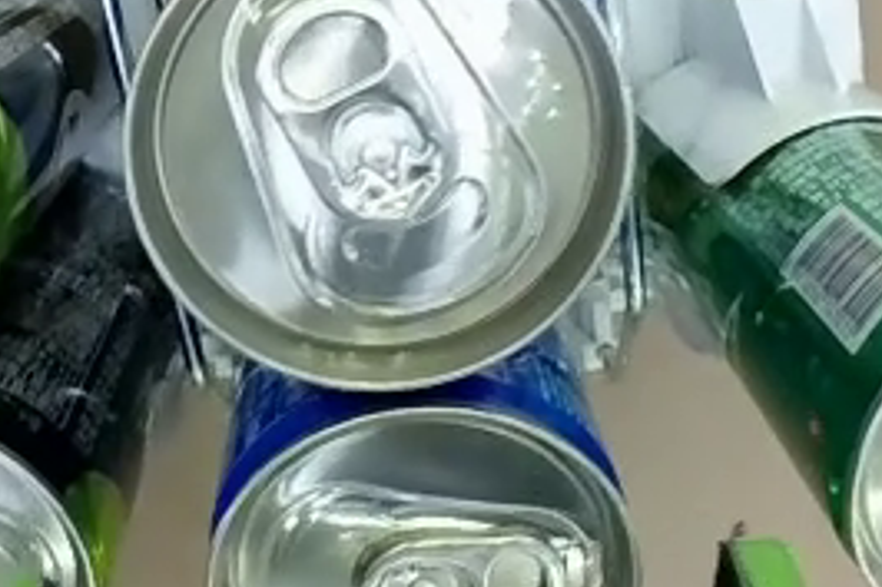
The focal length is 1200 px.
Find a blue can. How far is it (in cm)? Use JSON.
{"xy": [422, 582], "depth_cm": 13.6}
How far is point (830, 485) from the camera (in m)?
0.14
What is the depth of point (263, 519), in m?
0.14
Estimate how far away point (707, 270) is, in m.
0.20
